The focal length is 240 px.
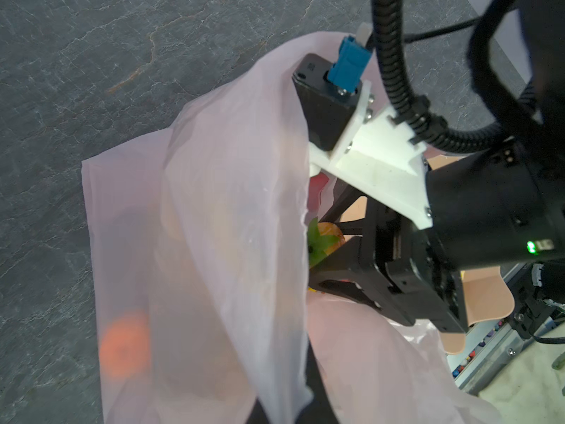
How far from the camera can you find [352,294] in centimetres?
16.6

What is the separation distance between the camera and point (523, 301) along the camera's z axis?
365mm

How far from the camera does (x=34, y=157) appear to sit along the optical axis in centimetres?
29.4

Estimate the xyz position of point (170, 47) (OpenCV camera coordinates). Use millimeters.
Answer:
(-167, -228, 352)

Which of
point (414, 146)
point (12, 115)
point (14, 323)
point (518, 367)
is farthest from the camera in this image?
point (518, 367)

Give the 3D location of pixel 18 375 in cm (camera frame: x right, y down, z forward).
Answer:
(-27.7, 15.9, 25.4)

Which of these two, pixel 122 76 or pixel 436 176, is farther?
pixel 122 76

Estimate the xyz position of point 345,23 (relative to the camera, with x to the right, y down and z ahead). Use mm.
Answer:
(113, -316, 420)

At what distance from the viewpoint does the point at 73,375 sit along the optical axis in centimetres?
26.2

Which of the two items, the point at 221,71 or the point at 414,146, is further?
the point at 221,71

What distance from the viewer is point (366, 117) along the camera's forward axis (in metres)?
0.101

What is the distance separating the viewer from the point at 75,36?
332 millimetres

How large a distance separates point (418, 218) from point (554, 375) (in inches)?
18.28

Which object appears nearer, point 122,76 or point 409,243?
point 409,243

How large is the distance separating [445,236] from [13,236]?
0.420 m

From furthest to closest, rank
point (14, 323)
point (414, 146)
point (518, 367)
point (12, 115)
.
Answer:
point (518, 367) > point (12, 115) > point (14, 323) > point (414, 146)

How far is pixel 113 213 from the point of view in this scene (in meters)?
0.297

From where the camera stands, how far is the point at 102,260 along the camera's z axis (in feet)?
0.937

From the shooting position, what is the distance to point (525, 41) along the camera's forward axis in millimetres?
73

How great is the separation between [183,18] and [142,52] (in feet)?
0.273

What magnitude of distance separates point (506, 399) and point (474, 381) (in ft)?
0.134

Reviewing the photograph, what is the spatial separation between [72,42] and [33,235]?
0.248 meters

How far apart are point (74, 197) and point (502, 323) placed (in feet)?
2.060
